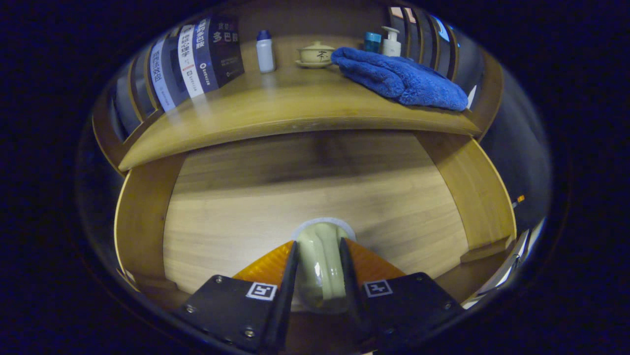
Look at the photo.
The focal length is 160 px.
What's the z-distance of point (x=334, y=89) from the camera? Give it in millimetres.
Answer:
156 mm
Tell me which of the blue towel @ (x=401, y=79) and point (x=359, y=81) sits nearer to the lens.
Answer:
The blue towel @ (x=401, y=79)
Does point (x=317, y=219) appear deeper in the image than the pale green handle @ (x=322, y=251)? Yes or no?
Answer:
Yes
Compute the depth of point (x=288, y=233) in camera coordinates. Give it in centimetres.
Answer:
18.0 cm
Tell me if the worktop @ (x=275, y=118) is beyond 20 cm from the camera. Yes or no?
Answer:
No
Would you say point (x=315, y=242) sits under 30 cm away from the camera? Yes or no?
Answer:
Yes
